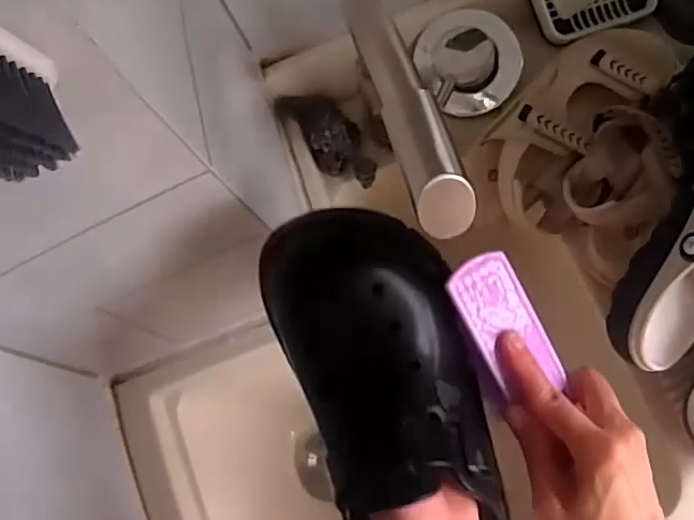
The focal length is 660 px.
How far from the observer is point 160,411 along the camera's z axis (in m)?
0.589

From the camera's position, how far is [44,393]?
0.506m

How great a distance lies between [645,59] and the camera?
532 mm

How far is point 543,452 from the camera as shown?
34.8cm

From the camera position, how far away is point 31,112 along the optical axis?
0.707ft

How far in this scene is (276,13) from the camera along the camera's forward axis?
0.579 m

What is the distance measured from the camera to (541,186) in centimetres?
56.5

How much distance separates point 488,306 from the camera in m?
0.368
